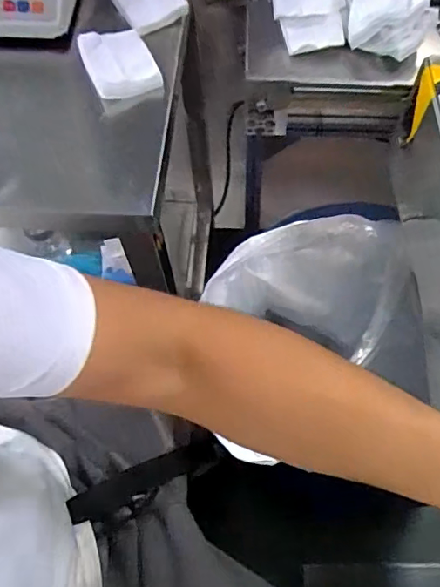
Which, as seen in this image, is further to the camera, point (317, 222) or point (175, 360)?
point (317, 222)

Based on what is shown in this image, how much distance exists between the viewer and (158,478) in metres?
0.637

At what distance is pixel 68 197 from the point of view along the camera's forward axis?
0.519m

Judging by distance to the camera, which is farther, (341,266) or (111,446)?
(341,266)

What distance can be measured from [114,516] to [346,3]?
66.7cm

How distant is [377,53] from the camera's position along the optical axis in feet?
2.042

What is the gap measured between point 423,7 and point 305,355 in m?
0.505

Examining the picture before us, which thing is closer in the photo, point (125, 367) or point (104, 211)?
point (125, 367)

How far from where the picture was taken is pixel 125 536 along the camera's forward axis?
0.583 meters

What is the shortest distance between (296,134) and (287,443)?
887 mm

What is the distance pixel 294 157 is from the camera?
4.798 feet

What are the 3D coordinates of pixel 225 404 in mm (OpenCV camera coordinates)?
(4, 73, 335)

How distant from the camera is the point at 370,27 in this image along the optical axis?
1.975 ft

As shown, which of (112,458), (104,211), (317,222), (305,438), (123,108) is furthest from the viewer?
(317,222)

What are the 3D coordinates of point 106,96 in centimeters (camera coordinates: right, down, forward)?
(-11.9, -20.9, 55.5)

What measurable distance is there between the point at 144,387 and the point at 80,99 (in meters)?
0.379

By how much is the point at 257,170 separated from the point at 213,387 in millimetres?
966

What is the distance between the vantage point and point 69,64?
58.8cm

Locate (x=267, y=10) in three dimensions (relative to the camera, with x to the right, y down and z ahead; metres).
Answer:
(0.067, -0.393, 0.712)

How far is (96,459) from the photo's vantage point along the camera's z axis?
0.633 metres

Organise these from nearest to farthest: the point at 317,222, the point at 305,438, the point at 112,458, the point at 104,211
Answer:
the point at 305,438
the point at 104,211
the point at 112,458
the point at 317,222

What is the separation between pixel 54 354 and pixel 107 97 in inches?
14.42

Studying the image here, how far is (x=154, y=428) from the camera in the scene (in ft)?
2.227
